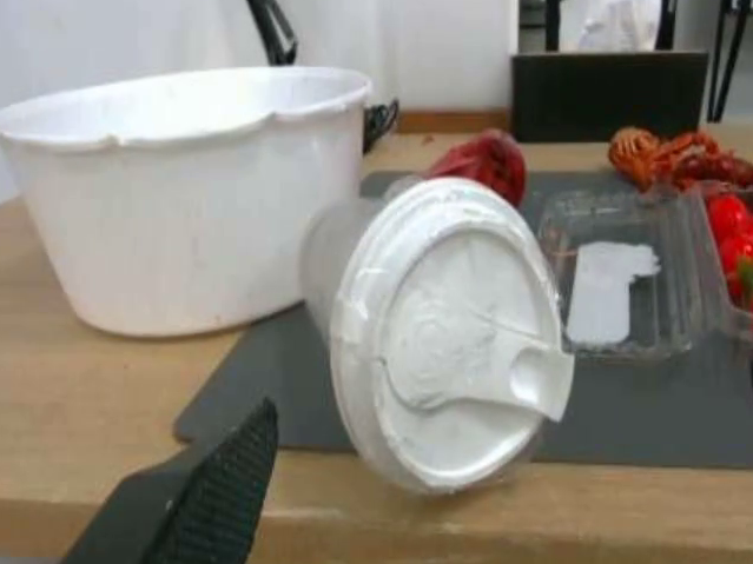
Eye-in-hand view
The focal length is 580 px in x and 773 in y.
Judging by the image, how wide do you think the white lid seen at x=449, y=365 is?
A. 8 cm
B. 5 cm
A. 8 cm
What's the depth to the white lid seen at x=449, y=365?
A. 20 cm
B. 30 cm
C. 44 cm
A. 20 cm
